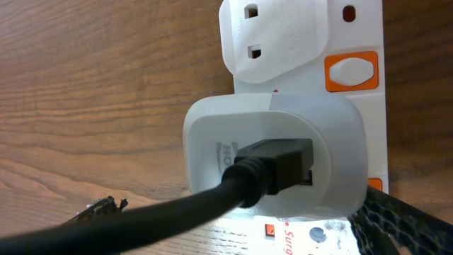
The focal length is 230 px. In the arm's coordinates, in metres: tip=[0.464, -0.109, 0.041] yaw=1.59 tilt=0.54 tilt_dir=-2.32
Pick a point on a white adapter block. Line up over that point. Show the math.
White adapter block: pixel (231, 120)
Where the gripper would land: (257, 178)
Offset right in the picture ≈ 0.007 m (measured in the arm's xy plane; from this camera angle, the point appears left of the landing spot)
Offset up in the picture ≈ 0.038 m
Picture right, in the arm's axes = (cos(yaw), sin(yaw)) = (cos(1.59), sin(1.59)) = (-0.019, 1.000)
Picture up, in the arm's axes = (-sin(yaw), cos(yaw)) = (-1.000, -0.019)
Move = offset right × picture right + offset up × picture up = 0.007 × (-0.019, 1.000) + 0.038 × (-1.000, -0.019) = (-0.038, 0.006) m
Goal = tip + move = (0.464, -0.109) + (-0.038, 0.006) = (0.426, -0.103) m
Distance to move = √((-0.038)² + 0.006²) = 0.038 m
Lined up before moving (within 0.02 m)? 0.038 ≥ 0.02, so no
